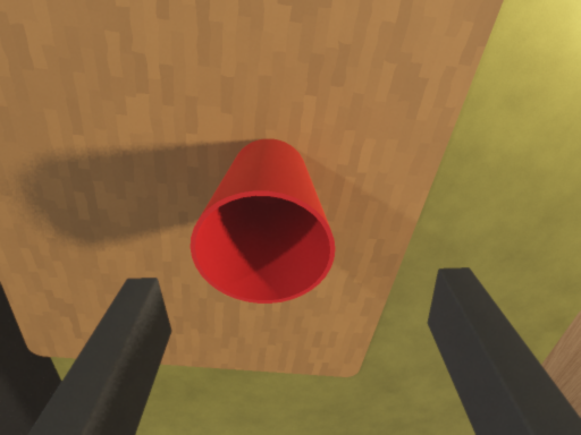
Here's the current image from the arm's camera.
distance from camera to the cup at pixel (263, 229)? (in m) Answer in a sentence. The picture puts the cup at pixel (263, 229) at a depth of 0.299 m.
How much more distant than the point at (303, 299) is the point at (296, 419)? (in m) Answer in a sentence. Along the optical axis, the point at (296, 419) is offset behind the point at (303, 299) by 0.141 m.
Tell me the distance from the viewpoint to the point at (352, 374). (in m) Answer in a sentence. Measured from the camera, the point at (352, 374) is 0.473 m away.
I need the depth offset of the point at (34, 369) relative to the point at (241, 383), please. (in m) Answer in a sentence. The distance from the camera to the point at (34, 369) exceeds that to the point at (241, 383) by 0.348 m.
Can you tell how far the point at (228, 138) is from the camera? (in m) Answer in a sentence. The distance from the camera to the point at (228, 138) comes out to 0.296 m.
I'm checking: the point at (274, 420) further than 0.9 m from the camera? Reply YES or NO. NO.
